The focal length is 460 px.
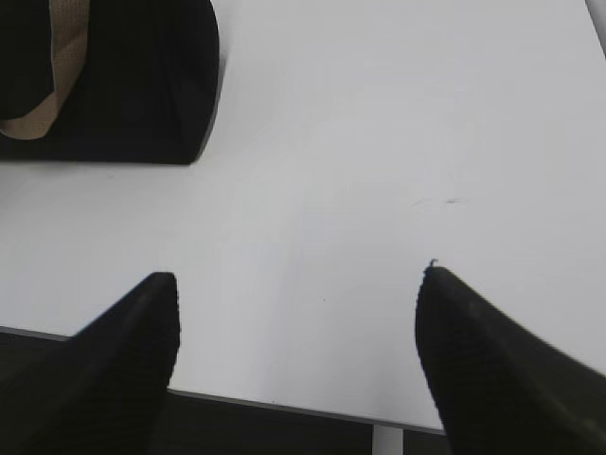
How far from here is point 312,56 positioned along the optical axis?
1.566 feet

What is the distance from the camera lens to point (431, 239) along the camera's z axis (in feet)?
1.21

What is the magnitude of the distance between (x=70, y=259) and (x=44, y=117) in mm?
111

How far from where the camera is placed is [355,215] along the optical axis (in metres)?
0.38

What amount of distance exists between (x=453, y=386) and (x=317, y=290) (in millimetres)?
247

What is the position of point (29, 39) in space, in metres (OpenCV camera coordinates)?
(-0.198, -0.123, 0.336)

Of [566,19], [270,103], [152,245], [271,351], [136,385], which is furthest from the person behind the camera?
[566,19]

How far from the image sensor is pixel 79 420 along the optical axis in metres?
0.07

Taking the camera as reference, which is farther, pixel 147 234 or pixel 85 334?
pixel 147 234

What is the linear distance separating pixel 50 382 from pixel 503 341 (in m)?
0.08

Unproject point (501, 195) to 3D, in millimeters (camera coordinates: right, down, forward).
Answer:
(164, -12, 390)

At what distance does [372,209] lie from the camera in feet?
1.25

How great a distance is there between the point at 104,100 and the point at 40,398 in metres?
0.34

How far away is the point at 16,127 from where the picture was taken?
1.196ft

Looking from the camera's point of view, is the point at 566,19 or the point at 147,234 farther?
the point at 566,19

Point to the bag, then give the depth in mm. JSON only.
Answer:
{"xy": [143, 86], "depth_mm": 360}

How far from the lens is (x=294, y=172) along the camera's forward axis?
401 mm

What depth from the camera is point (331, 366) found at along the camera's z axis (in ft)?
1.04
